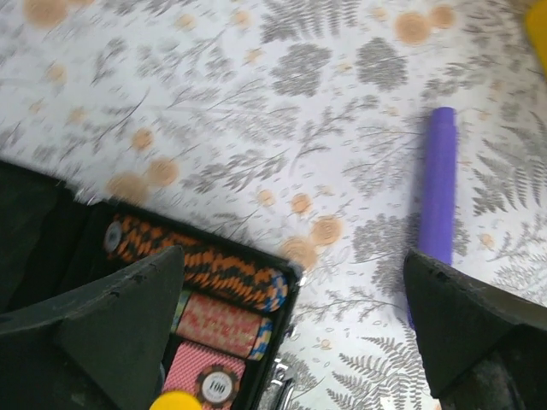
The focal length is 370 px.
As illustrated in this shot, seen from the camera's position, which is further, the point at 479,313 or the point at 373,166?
the point at 373,166

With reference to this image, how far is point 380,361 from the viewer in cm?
37.5

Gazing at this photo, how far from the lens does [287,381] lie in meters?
0.363

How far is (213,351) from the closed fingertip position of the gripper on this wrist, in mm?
236

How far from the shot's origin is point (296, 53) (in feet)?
1.303

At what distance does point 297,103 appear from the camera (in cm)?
39.2

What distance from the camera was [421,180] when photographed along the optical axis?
39.4 centimetres

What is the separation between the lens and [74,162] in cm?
37.3

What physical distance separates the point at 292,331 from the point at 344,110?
9.40 inches

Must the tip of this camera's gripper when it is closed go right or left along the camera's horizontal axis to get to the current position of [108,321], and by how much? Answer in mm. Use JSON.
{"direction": "left", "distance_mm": 48}

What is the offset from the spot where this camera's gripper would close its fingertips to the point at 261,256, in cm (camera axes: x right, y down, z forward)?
(-1.7, 2.8, 19.5)

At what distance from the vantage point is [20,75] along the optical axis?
377 millimetres

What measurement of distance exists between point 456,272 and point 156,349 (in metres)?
0.100

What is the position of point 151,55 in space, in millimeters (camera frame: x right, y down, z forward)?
(-125, -155, 387)

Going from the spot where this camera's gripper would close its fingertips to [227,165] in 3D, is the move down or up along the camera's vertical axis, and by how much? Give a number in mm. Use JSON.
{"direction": "up", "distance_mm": 61}

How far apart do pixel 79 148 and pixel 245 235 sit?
7.29 inches

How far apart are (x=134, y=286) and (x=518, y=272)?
0.428 metres

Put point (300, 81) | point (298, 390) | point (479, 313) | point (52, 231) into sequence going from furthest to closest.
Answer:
point (300, 81) → point (298, 390) → point (52, 231) → point (479, 313)

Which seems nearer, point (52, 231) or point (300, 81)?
point (52, 231)

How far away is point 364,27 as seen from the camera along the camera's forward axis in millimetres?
405

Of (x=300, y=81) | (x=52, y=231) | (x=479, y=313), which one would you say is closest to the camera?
(x=479, y=313)

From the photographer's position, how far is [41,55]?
1.247 feet

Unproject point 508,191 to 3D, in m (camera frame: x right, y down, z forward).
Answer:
(0.268, -0.015, 0.400)

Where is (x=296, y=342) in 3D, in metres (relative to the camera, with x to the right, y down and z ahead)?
(0.024, 0.140, 0.371)

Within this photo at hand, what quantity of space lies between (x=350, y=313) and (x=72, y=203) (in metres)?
0.283

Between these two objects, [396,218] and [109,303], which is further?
[396,218]

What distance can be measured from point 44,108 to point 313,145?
0.887 ft
